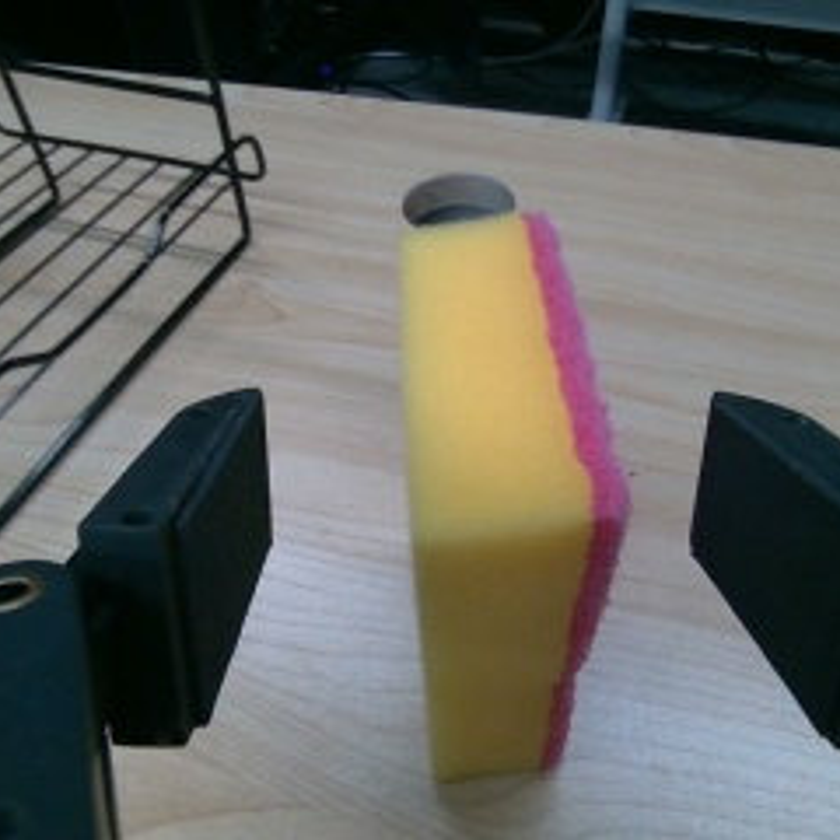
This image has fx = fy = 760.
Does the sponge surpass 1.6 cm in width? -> Yes
